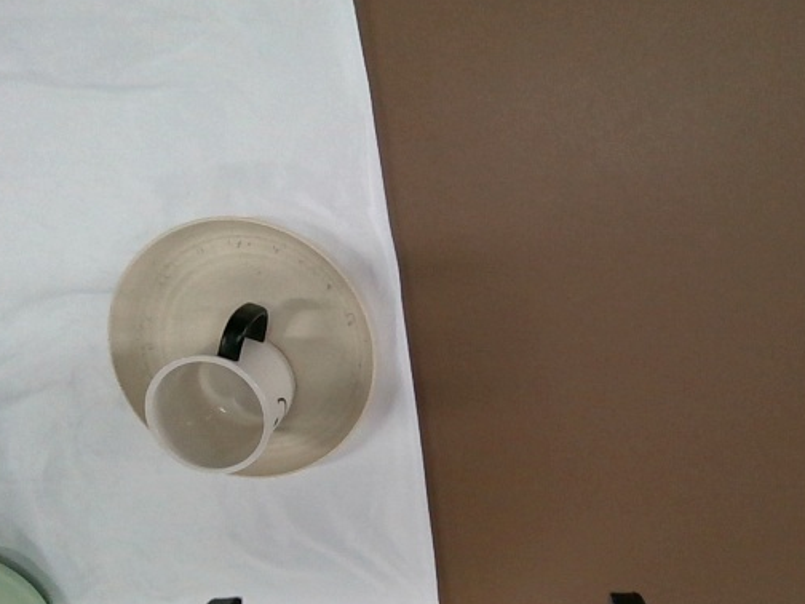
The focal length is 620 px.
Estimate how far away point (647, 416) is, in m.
0.550
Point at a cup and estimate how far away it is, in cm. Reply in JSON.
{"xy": [214, 406], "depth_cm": 54.8}
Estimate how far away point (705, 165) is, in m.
0.487
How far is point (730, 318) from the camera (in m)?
0.523
